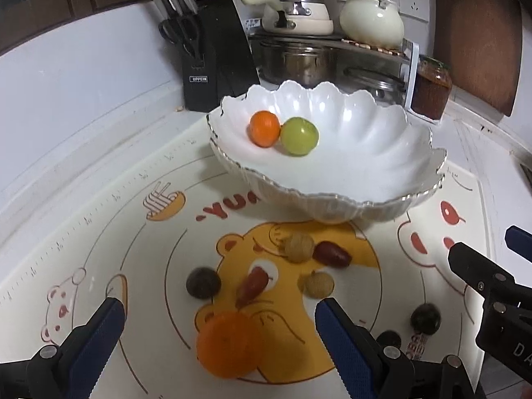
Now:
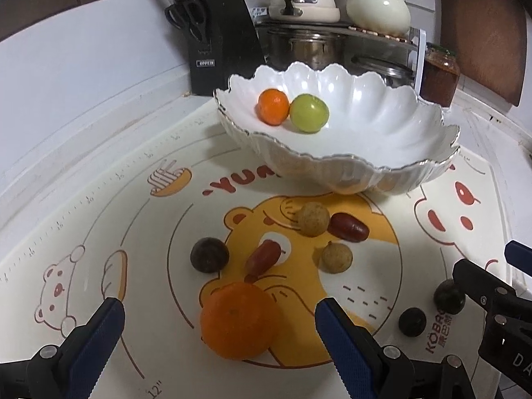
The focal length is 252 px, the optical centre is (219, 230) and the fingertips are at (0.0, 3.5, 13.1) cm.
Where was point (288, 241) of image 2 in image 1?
[275, 268]
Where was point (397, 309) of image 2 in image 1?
[374, 332]
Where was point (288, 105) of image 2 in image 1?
[279, 128]
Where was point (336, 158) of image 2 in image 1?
[321, 197]
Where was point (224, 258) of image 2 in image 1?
[216, 286]
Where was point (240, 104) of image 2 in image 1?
[232, 127]
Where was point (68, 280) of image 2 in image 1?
[71, 302]
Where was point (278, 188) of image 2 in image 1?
[267, 214]
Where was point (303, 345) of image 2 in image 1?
[289, 364]
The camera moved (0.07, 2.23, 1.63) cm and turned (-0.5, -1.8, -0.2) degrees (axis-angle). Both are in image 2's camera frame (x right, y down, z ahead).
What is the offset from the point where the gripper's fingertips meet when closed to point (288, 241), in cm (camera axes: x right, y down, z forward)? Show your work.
In image 1: (275, 268)
Lens distortion: small
Without the rotation = (275, 268) rotated by (0.5, 1.8, 0.2) degrees = (283, 266)
Parallax in y = 266 - 241 = 25 px
Pixels from centre = 266 - 230 = 36 px
Depth = (focal length * move down - pixels from centre * move ahead) / parallax = (252 * 2.23 - 36 * 1.63) / 25 = (561.96 - 58.68) / 25 = 503.28 / 25 = 20.1 cm
Right of the camera = (x - centre x) * depth / focal length = (288 - 219) * 20.1 / 252 = 5.5 cm
Down from the camera = (y - centre y) * depth / focal length = (241 - 230) * 20.1 / 252 = 0.9 cm
From the fingertips = (right, down, depth) - fingertips = (5.5, 0.9, 20.1) - (0.0, 3.5, 13.1) = (5.5, -2.6, 7.0) cm
Between the fingers? no
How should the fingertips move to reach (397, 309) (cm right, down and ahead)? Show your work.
In image 1: (374, 332)
Lens distortion: too large to triangulate
Depth: about 14.1 cm
Right of the camera: about 12.7 cm
Down from the camera: about 5.7 cm
From the fingertips = (right, down, depth) - fingertips = (12.7, 5.7, 14.1) - (0.0, 3.5, 13.1) = (12.7, 2.2, 1.0) cm
Between the fingers? no
